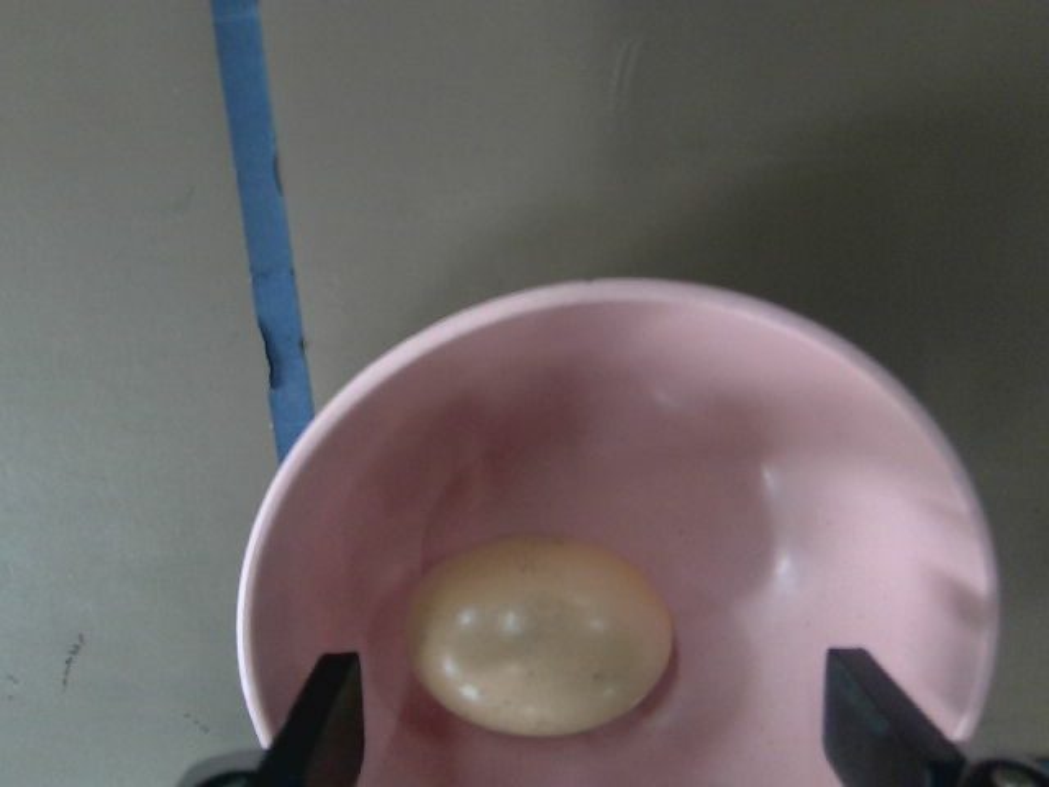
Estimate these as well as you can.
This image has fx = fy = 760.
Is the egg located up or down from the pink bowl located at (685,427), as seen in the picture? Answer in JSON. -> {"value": "down"}
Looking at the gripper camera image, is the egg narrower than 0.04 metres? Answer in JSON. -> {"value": false}
